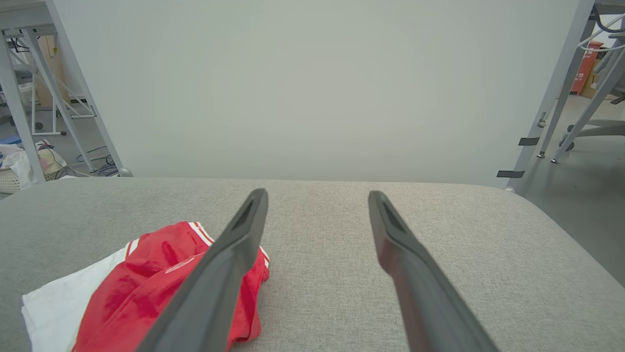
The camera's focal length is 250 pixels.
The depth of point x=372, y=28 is 53 cm.
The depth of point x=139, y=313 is 20 cm.
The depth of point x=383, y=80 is 59 cm.
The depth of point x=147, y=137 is 75 cm.
